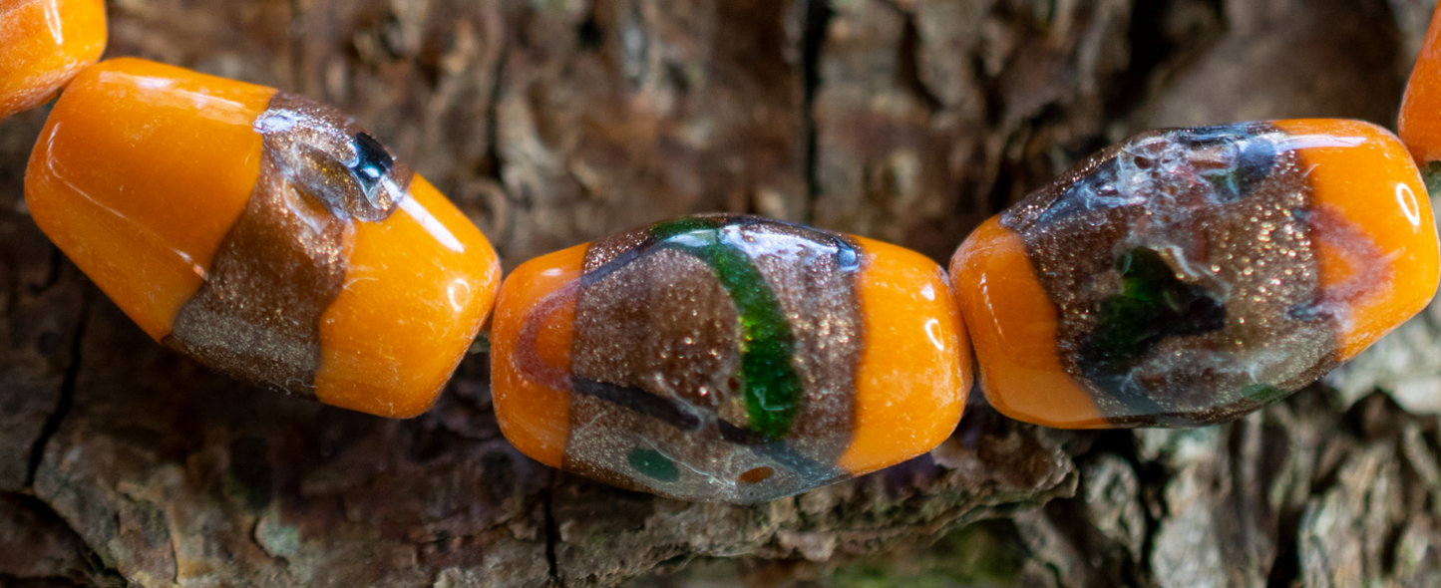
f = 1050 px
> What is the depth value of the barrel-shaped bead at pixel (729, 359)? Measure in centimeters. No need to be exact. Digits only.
4
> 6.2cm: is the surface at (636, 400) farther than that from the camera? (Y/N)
N.
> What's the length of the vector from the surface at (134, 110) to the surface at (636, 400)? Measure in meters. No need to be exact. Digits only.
0.02
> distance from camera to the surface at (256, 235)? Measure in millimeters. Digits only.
39
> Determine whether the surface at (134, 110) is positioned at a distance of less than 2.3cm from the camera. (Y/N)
N.
